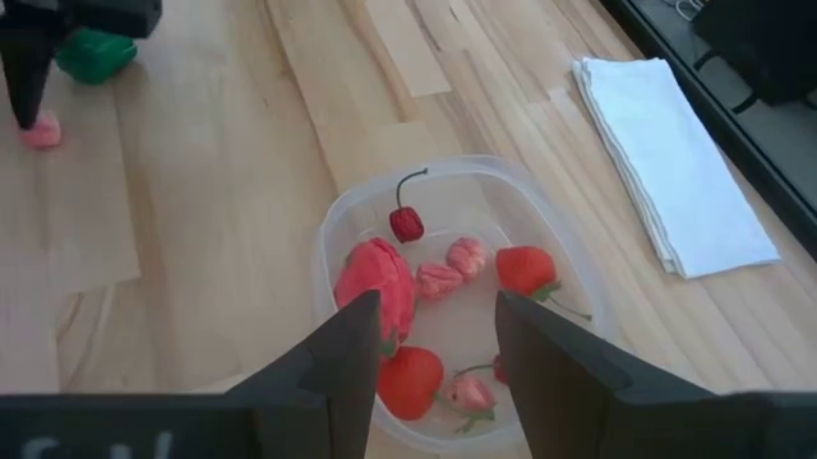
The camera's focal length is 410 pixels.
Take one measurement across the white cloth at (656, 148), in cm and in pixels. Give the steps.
Physical size ≈ 23.1 cm
Endpoints: (606, 62), (726, 269)
Size in pixels = √((726 - 606)² + (269 - 62)²) = 239 px
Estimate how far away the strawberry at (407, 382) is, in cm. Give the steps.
Physical size ≈ 3.9 cm
Endpoints: (393, 414), (423, 348)
Size in pixels = √((423 - 393)² + (414 - 348)²) = 72 px
Distance = focal length × physical size / size in pixels = 410 × 3.9 / 72 = 22.2 cm
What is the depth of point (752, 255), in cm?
34.5
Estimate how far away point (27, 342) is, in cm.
22.8
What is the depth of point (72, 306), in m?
0.241
